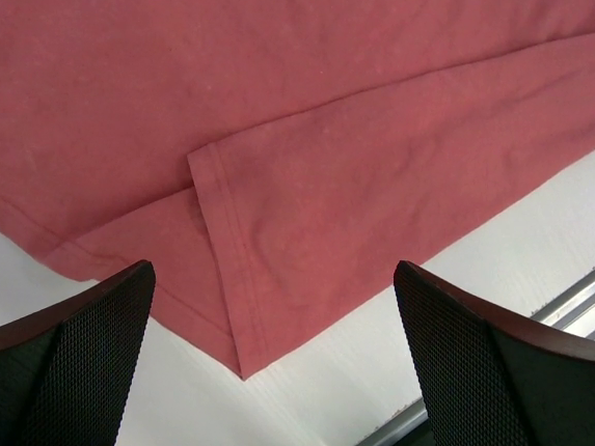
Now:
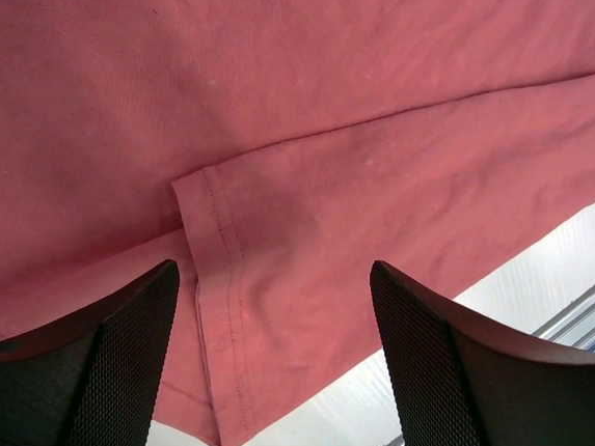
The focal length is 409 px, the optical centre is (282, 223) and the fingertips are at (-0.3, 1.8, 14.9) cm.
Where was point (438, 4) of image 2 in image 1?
[369, 15]
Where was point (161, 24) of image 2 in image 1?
[174, 56]
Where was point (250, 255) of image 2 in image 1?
[244, 207]
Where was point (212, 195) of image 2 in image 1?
[213, 163]
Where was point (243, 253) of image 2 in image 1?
[238, 205]
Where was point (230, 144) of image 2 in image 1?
[224, 127]
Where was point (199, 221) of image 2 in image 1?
[205, 181]
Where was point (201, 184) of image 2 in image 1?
[206, 155]
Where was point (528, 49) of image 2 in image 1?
[460, 36]
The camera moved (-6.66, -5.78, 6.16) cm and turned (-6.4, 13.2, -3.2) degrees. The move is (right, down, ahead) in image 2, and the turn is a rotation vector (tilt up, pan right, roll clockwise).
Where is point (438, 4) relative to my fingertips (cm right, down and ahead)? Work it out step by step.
Match in image 1: (369, 15)
Lens distortion: small
With the camera's turn undone = (369, 15) rotated by (6.4, -13.2, 3.2) degrees = (289, -37)
Parallax in x = 289 - 438 = -149 px
Pixels from centre = 289 - 282 = 7 px
Depth = (focal length · move right - pixels from centre · move ahead) / parallax = (409 · (-6.66) - 7 · 6.16) / (-149) = (-2723.94 - 43.12) / (-149) = -2767.06 / (-149) = 18.6 cm
Right of the camera ≈ 7.2 cm
Down from the camera ≈ -10.1 cm
From the fingertips = (right, down, depth) - fingertips = (7.2, -10.1, 18.6) - (-0.3, 1.8, 14.9) = (7.5, -11.9, 3.7) cm
Is that point where the fingertips would close? no
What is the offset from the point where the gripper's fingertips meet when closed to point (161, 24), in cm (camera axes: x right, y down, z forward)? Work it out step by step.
Match in image 1: (174, 56)
Lens distortion: small
With the camera's turn undone = (174, 56) rotated by (6.4, -13.2, 3.2) degrees = (67, -29)
Parallax in x = 67 - 161 = -94 px
Pixels from centre = 67 - 282 = -215 px
Depth = (focal length · move right - pixels from centre · move ahead) / parallax = (409 · (-6.66) - (-215) · 6.16) / (-94) = (-2723.94 - (-1324.4)) / (-94) = -1399.54 / (-94) = 14.9 cm
Right of the camera = (x - centre x) · depth / focal length = (161 - 282) · 14.9 / 409 = -4.4 cm
Down from the camera = (y - centre y) · depth / focal length = (24 - 223) · 14.9 / 409 = -7.2 cm
From the fingertips = (right, down, depth) - fingertips = (-4.4, -7.2, 14.9) - (-0.3, 1.8, 14.9) = (-4.1, -9.0, 0.0) cm
Is that point where the fingertips would close? no
